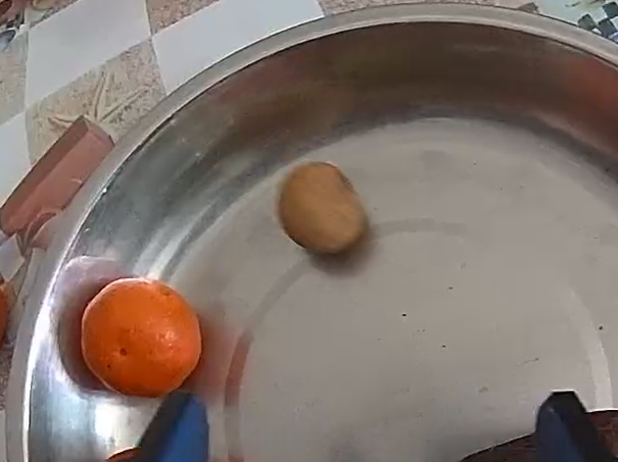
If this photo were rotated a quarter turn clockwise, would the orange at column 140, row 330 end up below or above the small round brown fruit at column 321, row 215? above
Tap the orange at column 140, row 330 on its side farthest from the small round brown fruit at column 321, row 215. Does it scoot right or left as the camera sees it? right
